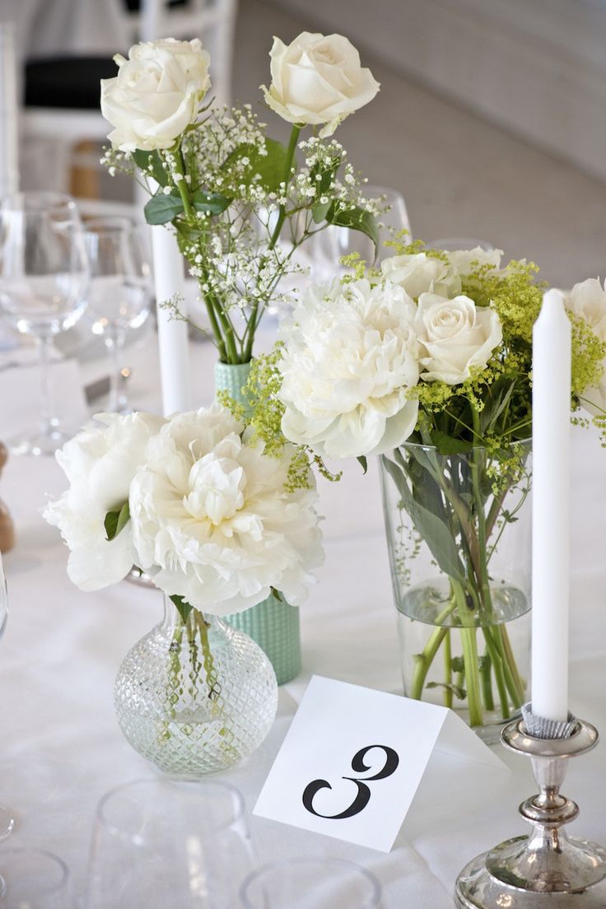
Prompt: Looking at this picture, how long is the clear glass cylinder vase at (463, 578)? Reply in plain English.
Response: The longest visible dimension of the clear glass cylinder vase at (463, 578) is 17.5 cm.

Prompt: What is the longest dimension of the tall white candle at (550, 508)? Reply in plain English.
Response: Judging from the image, the tall white candle at (550, 508) is about 21.5 cm long.

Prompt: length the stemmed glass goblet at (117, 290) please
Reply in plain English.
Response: Physically, the stemmed glass goblet at (117, 290) is about 18.0 cm in length.

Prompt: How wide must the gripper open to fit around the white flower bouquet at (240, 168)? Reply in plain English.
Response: Width-wise, the white flower bouquet at (240, 168) comes in at 19.6 cm.

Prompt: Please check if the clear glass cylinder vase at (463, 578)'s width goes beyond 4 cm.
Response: Yes.

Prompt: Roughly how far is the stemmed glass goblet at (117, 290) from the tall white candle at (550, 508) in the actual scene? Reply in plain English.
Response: Measured point to point, the stemmed glass goblet at (117, 290) and the tall white candle at (550, 508) are 82.5 cm apart.

